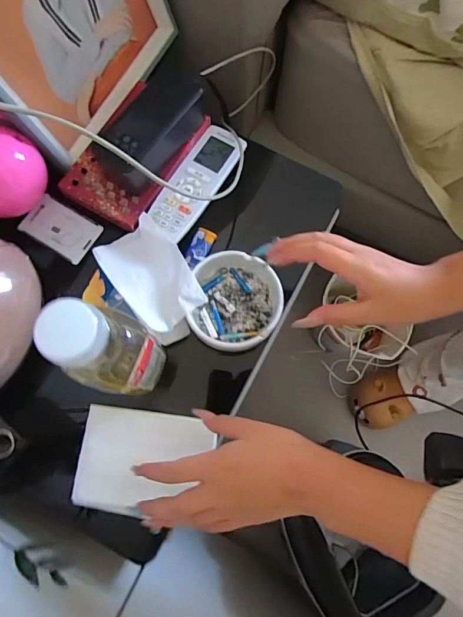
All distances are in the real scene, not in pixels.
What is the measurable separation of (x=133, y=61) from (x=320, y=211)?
16.45 inches

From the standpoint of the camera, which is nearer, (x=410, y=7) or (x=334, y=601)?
(x=410, y=7)

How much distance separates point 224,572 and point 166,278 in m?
0.434

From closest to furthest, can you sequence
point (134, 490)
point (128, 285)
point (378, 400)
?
1. point (134, 490)
2. point (128, 285)
3. point (378, 400)

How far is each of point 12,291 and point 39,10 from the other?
0.278 m

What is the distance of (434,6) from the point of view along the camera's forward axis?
17.81 inches

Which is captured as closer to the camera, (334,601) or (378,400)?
(334,601)

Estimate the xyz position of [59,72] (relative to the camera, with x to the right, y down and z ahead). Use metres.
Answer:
(-0.186, -0.255, 0.442)

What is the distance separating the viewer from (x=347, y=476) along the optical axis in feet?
0.898

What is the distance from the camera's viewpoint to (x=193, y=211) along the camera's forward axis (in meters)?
0.459

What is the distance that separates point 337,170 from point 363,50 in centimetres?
22.3

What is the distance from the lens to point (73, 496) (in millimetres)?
392

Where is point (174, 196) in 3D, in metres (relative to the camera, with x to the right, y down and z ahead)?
(-0.064, -0.125, 0.457)

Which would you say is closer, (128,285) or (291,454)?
(291,454)

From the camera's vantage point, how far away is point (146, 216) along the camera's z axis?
447mm

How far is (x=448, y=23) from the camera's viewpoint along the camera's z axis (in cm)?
45.1

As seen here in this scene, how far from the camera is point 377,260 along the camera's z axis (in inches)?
13.10

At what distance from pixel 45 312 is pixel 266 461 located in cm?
18.1

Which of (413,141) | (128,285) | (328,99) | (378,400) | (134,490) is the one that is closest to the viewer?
(134,490)

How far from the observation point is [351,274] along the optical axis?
1.088 ft

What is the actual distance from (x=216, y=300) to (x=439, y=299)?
0.714 ft

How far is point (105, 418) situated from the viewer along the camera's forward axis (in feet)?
1.331

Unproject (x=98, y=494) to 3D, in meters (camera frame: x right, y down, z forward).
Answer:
(-0.127, 0.178, 0.391)
